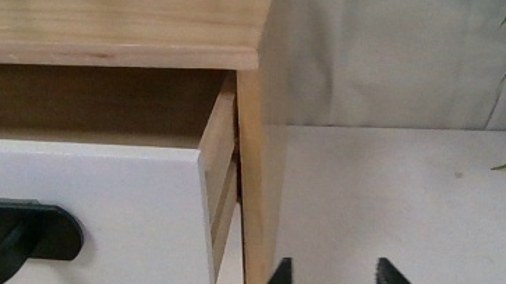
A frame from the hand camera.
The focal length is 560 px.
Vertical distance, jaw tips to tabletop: 24.2 cm
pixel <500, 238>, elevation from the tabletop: 0.0 cm
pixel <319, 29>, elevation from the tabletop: 11.7 cm
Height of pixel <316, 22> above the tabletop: 12.4 cm
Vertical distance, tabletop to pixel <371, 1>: 14.6 cm
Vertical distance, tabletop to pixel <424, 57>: 8.7 cm
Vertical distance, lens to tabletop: 31.4 cm
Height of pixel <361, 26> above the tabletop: 12.0 cm
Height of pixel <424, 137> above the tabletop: 0.0 cm
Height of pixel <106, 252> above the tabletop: 15.1 cm
